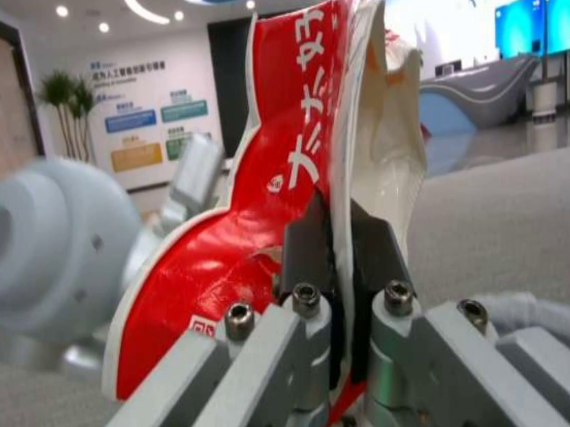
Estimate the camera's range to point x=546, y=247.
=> 124.1cm
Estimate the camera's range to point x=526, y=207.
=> 170.1cm
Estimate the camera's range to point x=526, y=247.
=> 127.6cm
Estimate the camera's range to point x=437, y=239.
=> 154.3cm
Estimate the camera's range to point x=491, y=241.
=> 139.4cm
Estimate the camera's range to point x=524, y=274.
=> 110.5cm
